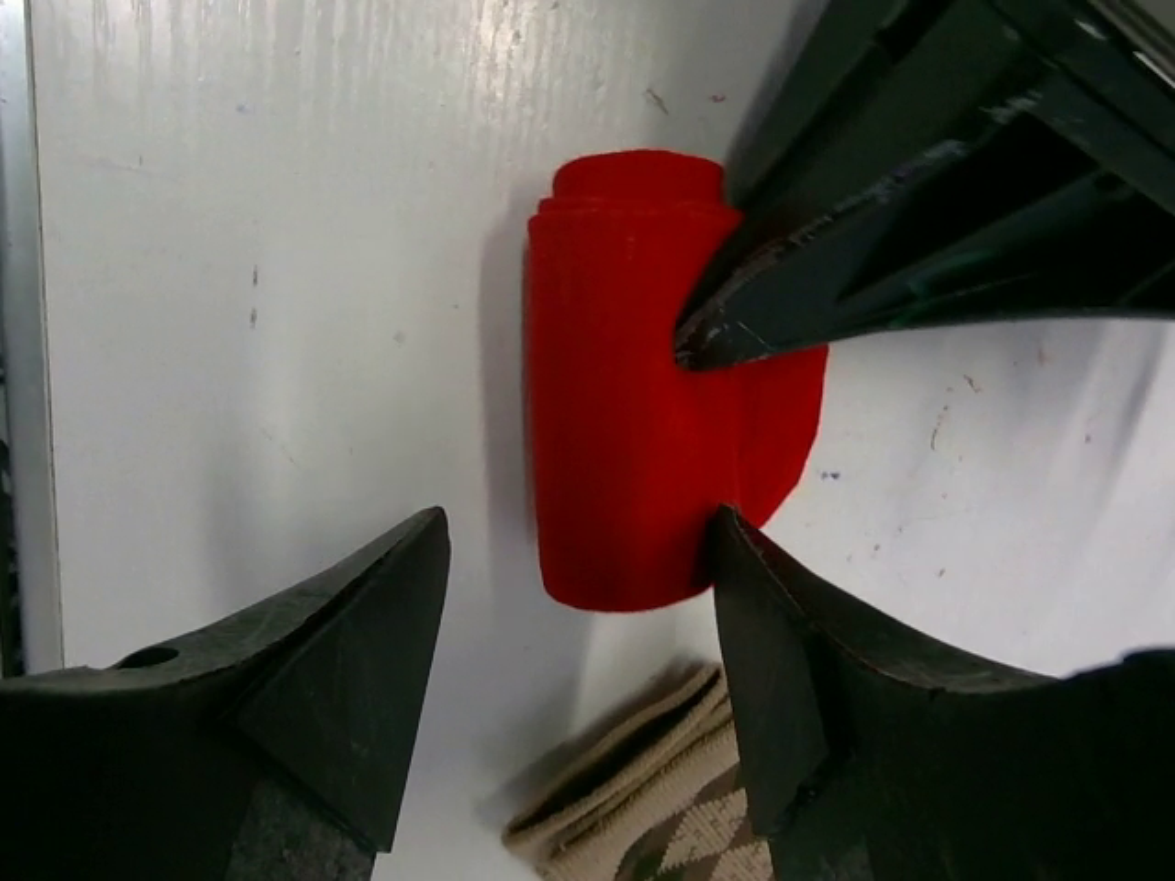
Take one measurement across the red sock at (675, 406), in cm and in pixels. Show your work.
True size ≈ 8.8 cm
Opposite edges: (675, 155), (675, 602)
Size in pixels = 602 - 155 = 447 px
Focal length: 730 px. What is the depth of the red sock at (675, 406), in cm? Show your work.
Depth = focal length · true size / size in pixels = 730 · 8.8 / 447 = 14.4 cm
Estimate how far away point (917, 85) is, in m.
0.102
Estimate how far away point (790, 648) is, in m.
0.085
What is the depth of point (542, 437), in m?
0.146
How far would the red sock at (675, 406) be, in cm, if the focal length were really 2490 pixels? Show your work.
Depth = focal length · true size / size in pixels = 2490 · 8.8 / 447 = 49.0 cm
